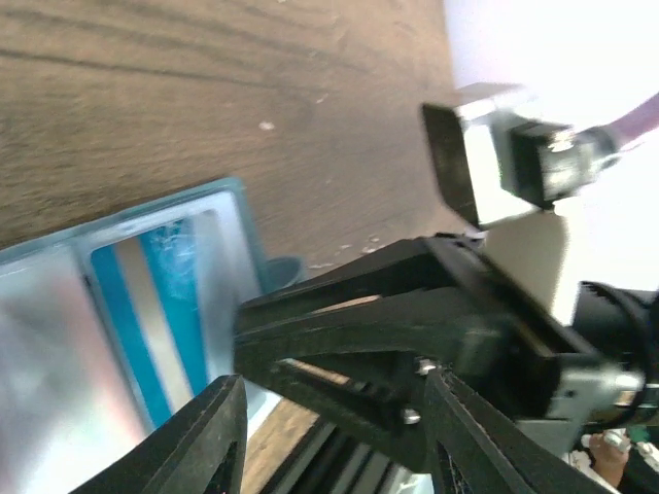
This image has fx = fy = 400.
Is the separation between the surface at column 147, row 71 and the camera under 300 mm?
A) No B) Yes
B

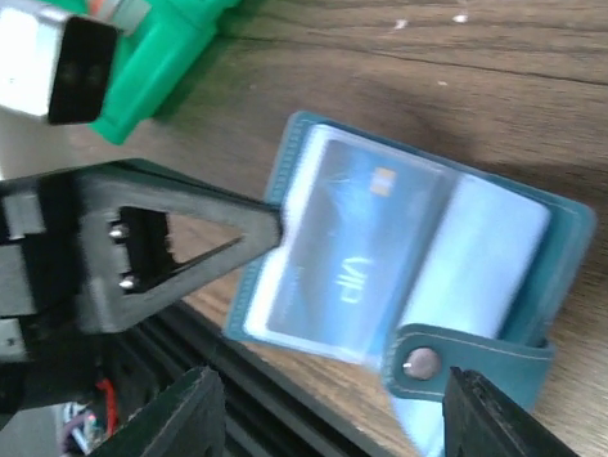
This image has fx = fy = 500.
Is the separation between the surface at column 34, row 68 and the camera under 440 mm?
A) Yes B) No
A

